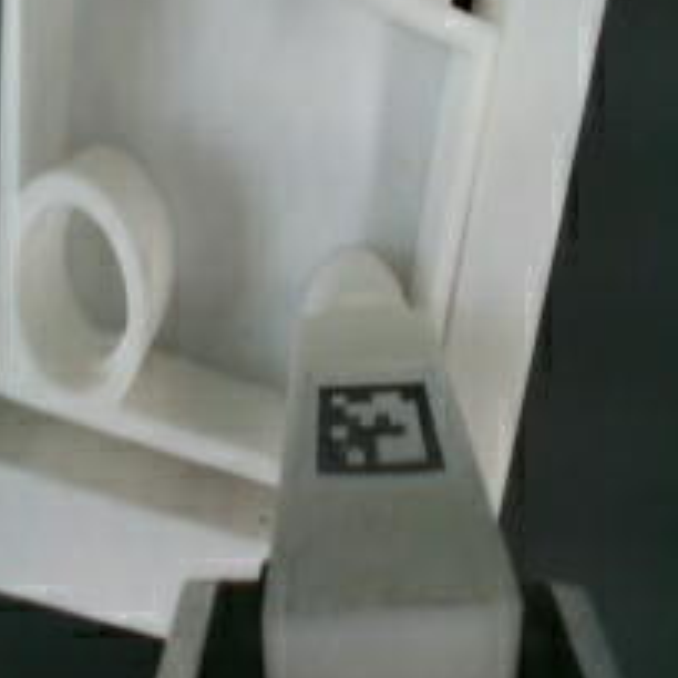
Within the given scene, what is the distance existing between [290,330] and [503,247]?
0.061 m

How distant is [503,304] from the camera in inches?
4.89

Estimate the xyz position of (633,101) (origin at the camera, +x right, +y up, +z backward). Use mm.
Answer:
(81, 37, -144)

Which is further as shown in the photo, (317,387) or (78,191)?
(78,191)

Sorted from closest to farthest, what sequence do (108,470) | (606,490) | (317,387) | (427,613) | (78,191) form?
(427,613) < (317,387) < (78,191) < (108,470) < (606,490)

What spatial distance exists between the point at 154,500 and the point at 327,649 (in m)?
0.087

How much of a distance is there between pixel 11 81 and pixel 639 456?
18.0 cm

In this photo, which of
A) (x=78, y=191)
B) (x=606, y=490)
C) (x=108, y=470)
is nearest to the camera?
(x=78, y=191)

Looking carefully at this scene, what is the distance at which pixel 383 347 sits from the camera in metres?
0.100

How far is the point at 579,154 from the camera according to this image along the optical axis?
5.76 inches

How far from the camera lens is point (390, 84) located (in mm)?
140

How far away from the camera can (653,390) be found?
0.161m

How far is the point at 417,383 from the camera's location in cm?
9.2

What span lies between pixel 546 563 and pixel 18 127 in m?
0.163

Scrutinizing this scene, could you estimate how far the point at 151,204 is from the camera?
0.137 metres

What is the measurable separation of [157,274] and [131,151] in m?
0.022

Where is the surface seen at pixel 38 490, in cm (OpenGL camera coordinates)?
(-7.6, -2.1, -13.4)

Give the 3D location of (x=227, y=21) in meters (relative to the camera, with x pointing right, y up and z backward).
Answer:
(-0.028, 0.046, -0.135)

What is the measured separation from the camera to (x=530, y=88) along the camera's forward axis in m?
0.115

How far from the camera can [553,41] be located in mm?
114

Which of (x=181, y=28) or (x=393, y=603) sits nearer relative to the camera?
(x=393, y=603)

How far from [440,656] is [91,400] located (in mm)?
93

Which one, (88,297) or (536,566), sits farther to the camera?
(536,566)
